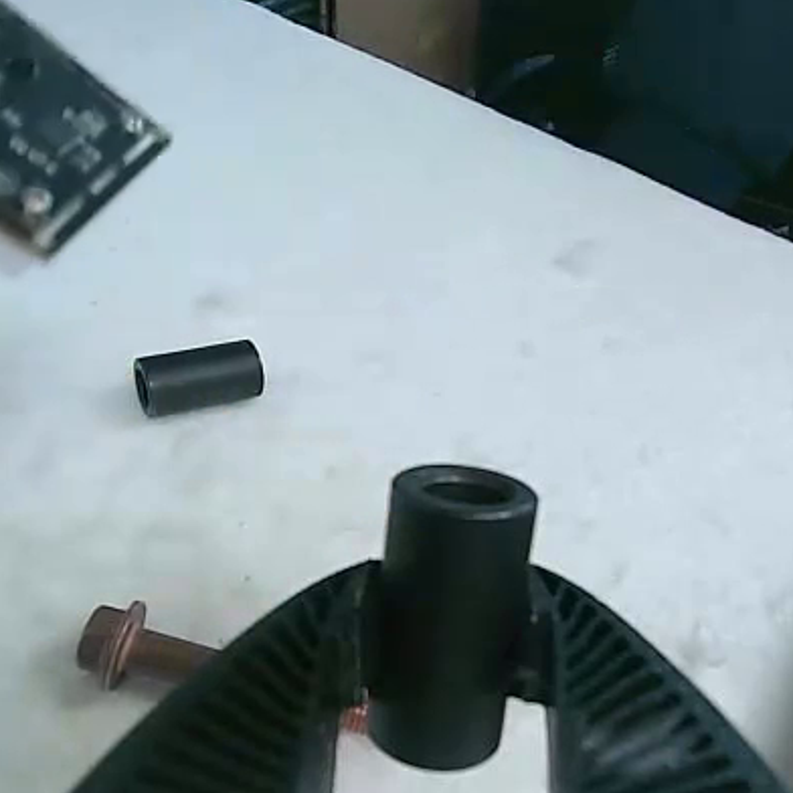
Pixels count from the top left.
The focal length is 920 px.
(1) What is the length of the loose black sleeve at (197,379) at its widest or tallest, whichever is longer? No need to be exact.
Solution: Approximately 4 centimetres.
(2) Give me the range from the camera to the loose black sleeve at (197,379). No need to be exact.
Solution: Approximately 26 centimetres.
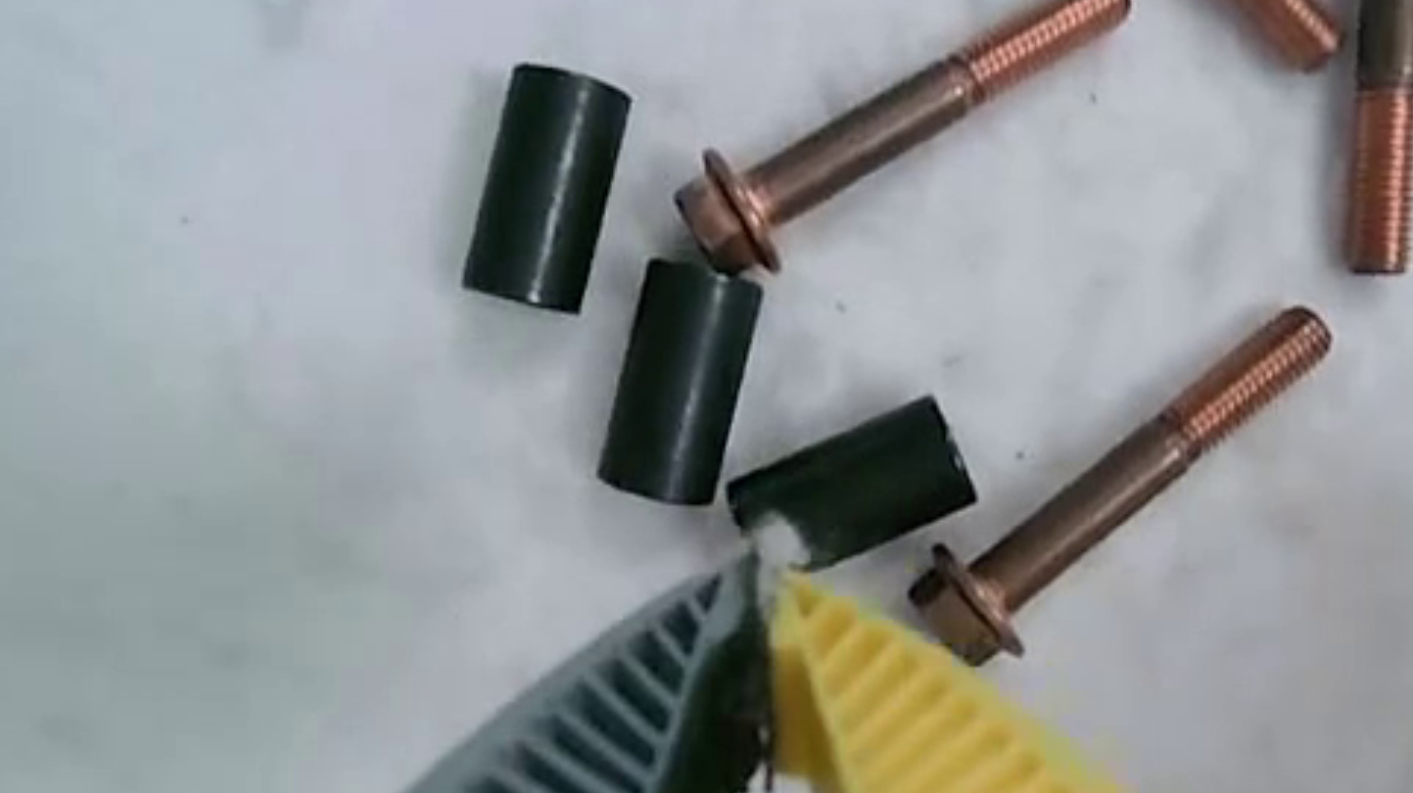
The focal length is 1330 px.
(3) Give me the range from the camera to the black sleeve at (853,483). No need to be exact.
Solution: Approximately 18 centimetres.
